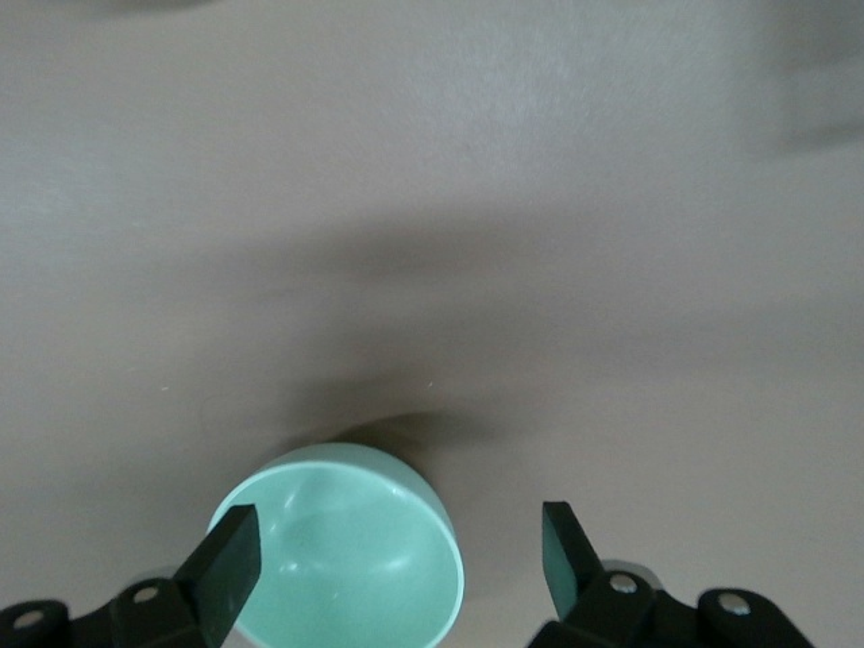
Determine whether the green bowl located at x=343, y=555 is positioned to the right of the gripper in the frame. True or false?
false
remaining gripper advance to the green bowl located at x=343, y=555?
About 14.3 centimetres, forward only.
